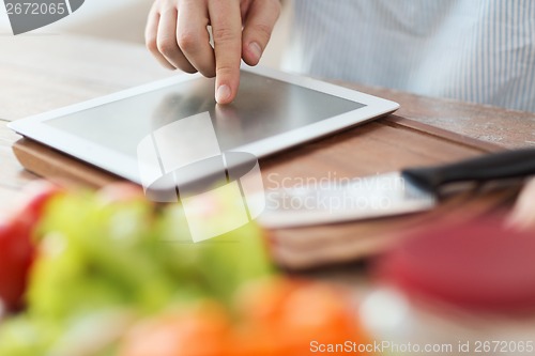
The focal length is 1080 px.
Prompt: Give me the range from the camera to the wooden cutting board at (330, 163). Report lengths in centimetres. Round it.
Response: 73 centimetres

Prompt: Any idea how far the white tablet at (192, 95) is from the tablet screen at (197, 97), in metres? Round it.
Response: 0.01 metres

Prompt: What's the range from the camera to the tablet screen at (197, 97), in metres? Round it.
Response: 0.85 metres

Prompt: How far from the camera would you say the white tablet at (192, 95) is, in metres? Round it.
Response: 0.86 metres

